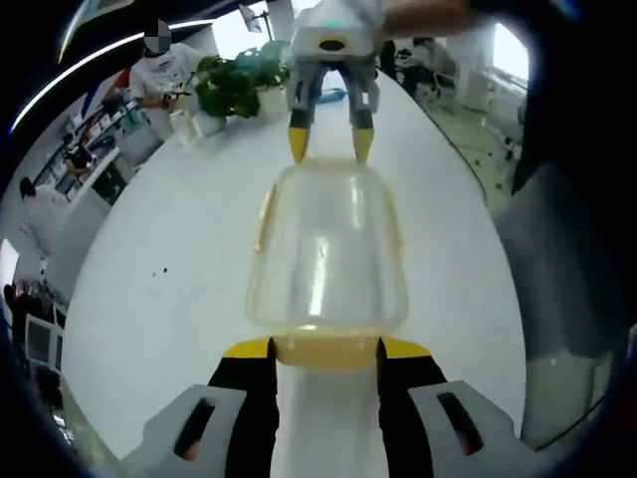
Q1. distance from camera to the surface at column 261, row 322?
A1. 22.0 centimeters

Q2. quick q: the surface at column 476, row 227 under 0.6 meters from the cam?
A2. yep

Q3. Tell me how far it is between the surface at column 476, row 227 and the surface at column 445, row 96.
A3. 341.0 centimeters

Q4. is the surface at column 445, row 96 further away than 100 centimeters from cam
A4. yep

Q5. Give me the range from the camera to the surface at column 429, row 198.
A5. 32.9 centimeters

